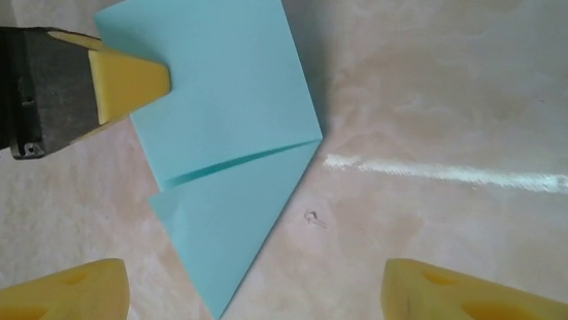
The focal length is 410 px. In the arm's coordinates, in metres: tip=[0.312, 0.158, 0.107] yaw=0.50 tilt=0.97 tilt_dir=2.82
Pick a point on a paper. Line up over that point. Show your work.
Paper: at (223, 100)
Going straight down, the gripper lands at: (427, 247)
Gap right in the picture ~ -0.077 m
Gap up in the picture ~ 0.067 m
Picture right, in the arm's axes = (cos(yaw), sin(yaw)) = (cos(0.50), sin(0.50)) = (0.878, 0.479)
Picture up, in the arm's axes = (-sin(yaw), cos(yaw)) = (-0.479, 0.878)
Move = gap right * picture right + gap up * picture up = -0.077 * (0.878, 0.479) + 0.067 * (-0.479, 0.878) = (-0.100, 0.022) m
New position = tip + move = (0.312, 0.158) + (-0.100, 0.022) = (0.212, 0.180) m
Length of the move = sqrt((-0.100)**2 + 0.022**2) = 0.102 m
Already lined up (within 0.02 m)? 0.102 >= 0.02, so no
